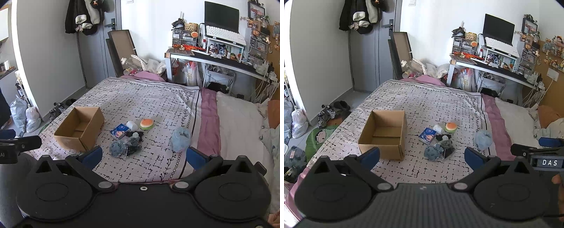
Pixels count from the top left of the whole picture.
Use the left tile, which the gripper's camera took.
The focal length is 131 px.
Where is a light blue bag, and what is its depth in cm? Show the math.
Pixel: (181, 140)
Edges: (171, 139), (191, 139)
Span in the image = 191 - 171 = 20 px
Actual span: about 7.4 cm
Distance = focal length * actual span / span in the image = 131 * 7.4 / 20 = 48.5 cm
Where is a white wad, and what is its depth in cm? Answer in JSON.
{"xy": [132, 125], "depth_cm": 54.4}
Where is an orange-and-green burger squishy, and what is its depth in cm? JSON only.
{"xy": [147, 123], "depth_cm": 55.4}
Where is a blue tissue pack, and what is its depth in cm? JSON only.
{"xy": [120, 131], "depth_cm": 53.9}
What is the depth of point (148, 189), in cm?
5.4
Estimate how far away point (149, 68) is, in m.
1.128
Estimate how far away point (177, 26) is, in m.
0.975
